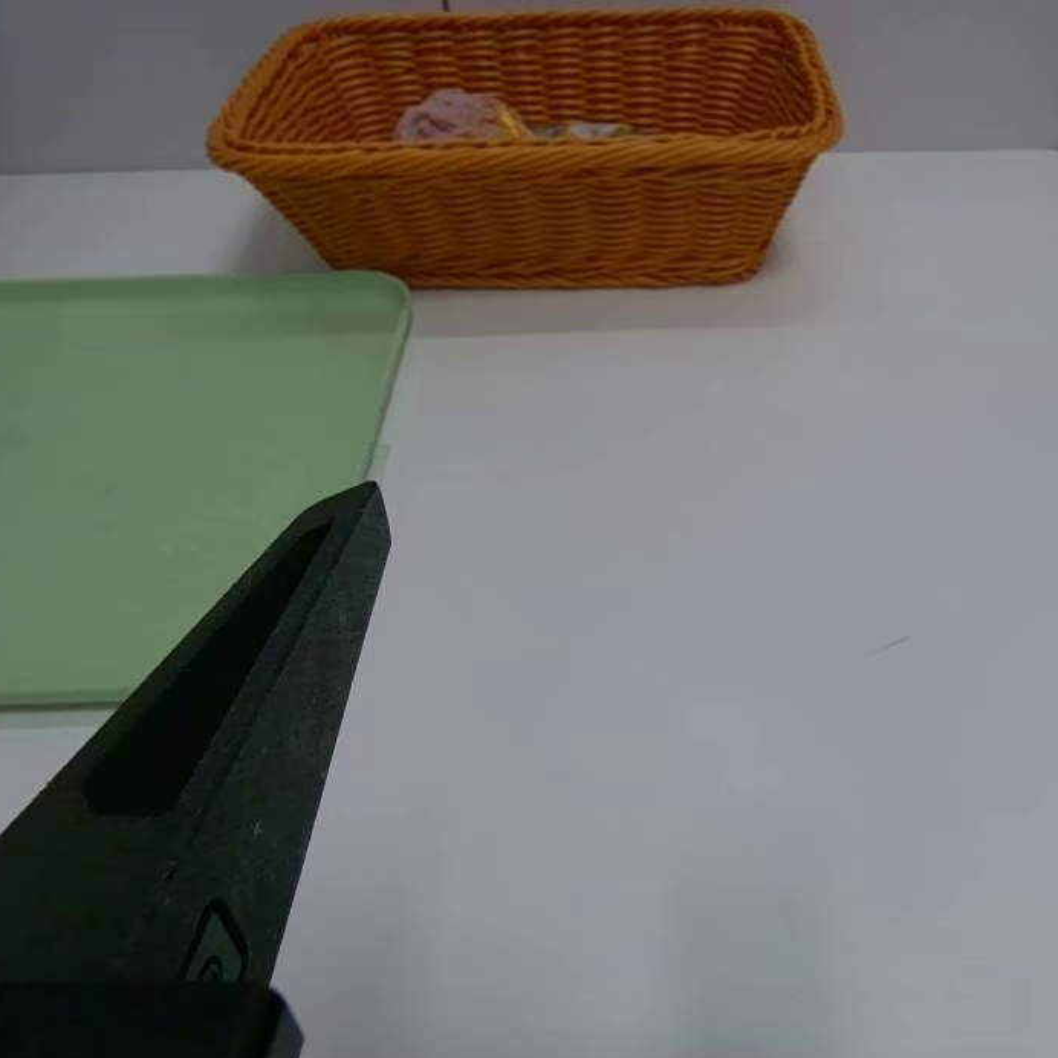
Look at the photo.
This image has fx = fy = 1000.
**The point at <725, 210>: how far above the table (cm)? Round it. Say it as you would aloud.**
Five centimetres

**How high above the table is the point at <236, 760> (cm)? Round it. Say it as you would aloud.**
Twenty centimetres

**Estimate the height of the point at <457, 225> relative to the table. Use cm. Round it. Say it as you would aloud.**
Four centimetres

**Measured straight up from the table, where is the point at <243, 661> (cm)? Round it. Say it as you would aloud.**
Nineteen centimetres

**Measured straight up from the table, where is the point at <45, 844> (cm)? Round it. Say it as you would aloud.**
Twenty centimetres

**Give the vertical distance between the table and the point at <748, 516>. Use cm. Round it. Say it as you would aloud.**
Zero centimetres

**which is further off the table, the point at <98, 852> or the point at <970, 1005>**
The point at <98, 852>

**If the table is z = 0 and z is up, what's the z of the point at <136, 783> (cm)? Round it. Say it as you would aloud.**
Nineteen centimetres

